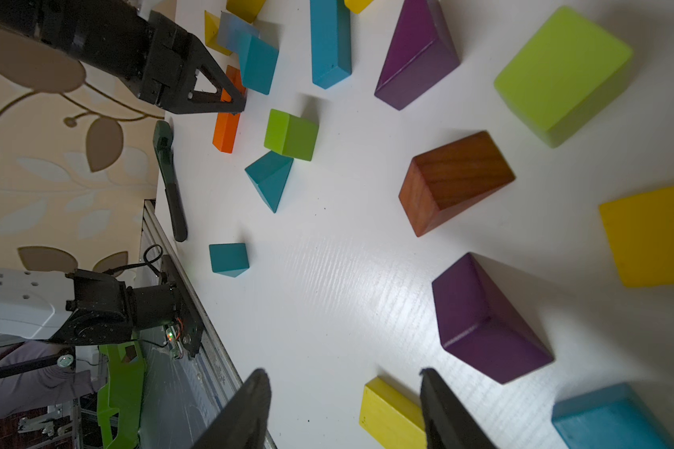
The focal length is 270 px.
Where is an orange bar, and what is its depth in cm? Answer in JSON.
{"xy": [227, 123], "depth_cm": 30.9}
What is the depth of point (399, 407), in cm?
16.2
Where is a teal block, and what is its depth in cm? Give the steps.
Position in the image: (267, 171)
Edges: (246, 173), (284, 185)
Size in pixels = √((284 - 246)² + (185 - 173)²) = 40 px
Actual size ≈ 3.7 cm
Distance = focal length · actual size / size in pixels = 270 · 3.7 / 40 = 25.0 cm
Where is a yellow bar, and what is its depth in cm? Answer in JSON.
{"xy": [653, 245], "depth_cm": 9.0}
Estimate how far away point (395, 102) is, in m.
0.160
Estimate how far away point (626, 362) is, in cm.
10.6
